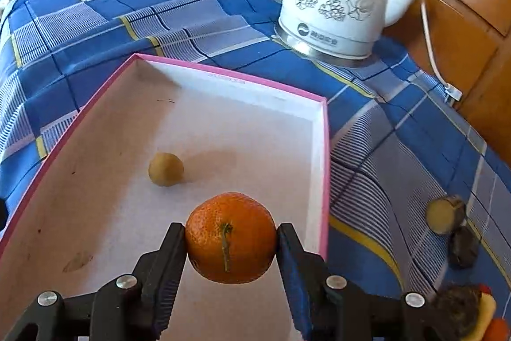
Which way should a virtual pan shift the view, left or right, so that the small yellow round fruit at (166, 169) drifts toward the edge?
right
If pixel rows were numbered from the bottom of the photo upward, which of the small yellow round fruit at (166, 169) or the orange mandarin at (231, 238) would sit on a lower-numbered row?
the orange mandarin
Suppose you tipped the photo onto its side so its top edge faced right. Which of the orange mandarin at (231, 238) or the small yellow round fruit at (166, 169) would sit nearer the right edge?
the small yellow round fruit
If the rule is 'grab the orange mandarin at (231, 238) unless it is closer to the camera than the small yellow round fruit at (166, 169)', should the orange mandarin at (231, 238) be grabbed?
no
